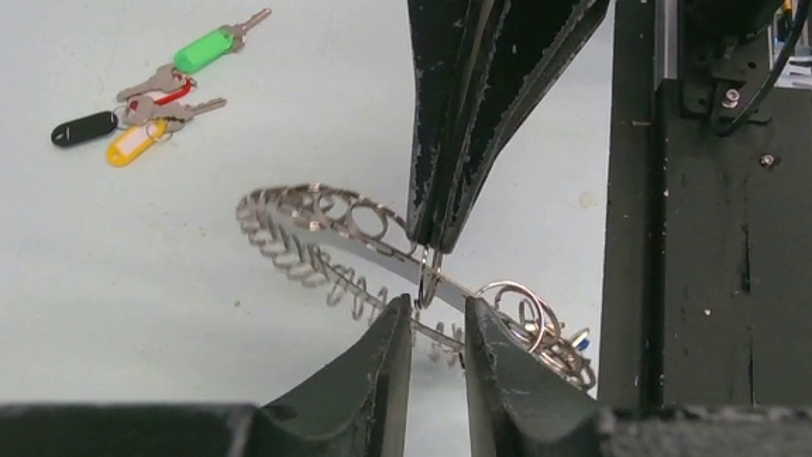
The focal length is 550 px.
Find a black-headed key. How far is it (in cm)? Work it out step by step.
Pixel: (81, 130)
Endpoints: (51, 140), (117, 118)
Size in pixels = sqrt((117 - 51)^2 + (140 - 118)^2) = 70 px
Actual size ≈ 5.0 cm
Distance = focal length * actual size / size in pixels = 550 * 5.0 / 70 = 39.3 cm
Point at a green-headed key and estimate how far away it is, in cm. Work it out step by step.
Pixel: (229, 38)
Endpoints: (175, 66), (257, 25)
Size in pixels = sqrt((257 - 175)^2 + (66 - 25)^2) = 92 px
Actual size ≈ 7.1 cm
Distance = focal length * actual size / size in pixels = 550 * 7.1 / 92 = 42.4 cm
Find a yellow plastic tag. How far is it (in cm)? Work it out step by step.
Pixel: (134, 141)
Endpoints: (108, 162), (161, 120)
Size in pixels = sqrt((161 - 108)^2 + (162 - 120)^2) = 68 px
Actual size ≈ 4.9 cm
Distance = focal length * actual size / size in pixels = 550 * 4.9 / 68 = 39.6 cm
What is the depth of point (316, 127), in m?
0.41
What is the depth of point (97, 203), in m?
0.39
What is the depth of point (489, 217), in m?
0.40
